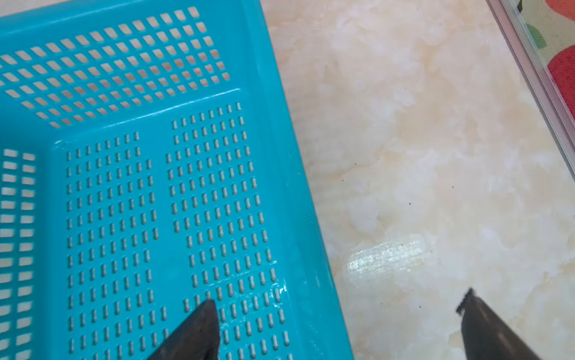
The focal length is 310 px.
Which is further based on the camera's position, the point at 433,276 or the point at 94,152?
the point at 94,152

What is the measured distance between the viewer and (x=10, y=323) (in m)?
0.275

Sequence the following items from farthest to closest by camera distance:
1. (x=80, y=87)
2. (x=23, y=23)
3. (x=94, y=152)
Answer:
1. (x=94, y=152)
2. (x=80, y=87)
3. (x=23, y=23)

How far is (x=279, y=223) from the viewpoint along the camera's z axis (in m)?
0.290

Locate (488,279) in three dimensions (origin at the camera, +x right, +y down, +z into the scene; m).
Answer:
(0.170, 0.078, 0.253)

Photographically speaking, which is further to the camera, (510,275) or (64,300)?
(64,300)

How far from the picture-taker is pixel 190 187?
31.1cm

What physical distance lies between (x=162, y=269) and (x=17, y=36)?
0.637 feet

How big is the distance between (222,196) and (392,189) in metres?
0.155

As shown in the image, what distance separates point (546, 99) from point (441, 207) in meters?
0.184

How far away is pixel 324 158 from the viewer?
297mm

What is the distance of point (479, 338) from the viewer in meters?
0.079

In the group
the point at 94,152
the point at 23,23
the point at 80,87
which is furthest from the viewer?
the point at 94,152

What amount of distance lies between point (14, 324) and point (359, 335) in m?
0.254

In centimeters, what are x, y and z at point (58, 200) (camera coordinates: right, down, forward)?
(-20.1, 1.4, 32.5)

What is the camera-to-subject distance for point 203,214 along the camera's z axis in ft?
0.992

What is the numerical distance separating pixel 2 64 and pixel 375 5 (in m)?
0.330

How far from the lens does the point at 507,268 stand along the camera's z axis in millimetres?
252

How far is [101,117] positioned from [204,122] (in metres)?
0.094

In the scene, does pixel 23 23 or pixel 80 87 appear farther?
pixel 80 87

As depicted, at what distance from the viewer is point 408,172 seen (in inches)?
11.06

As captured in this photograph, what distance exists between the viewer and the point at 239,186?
0.303m

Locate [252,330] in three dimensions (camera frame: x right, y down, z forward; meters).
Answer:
(-0.025, 0.110, 0.276)
